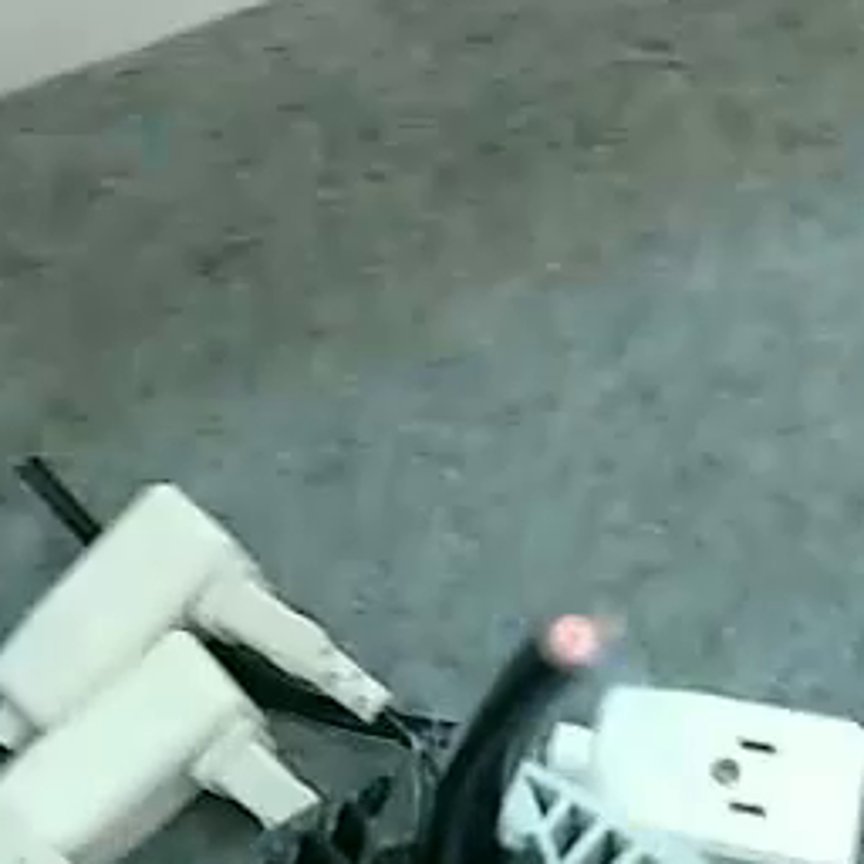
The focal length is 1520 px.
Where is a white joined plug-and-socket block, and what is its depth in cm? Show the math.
Pixel: (757, 781)
Endpoints: (549, 757), (861, 816)
Span in the image = sqrt((861 - 549)^2 + (816 - 757)^2) = 318 px
Physical span: about 5.4 cm
Distance from the camera = focal length * physical span / span in the image = 1520 * 5.4 / 318 = 25.8 cm
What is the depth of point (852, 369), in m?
0.312
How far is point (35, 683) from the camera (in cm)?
26.4
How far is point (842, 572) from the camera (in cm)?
29.5
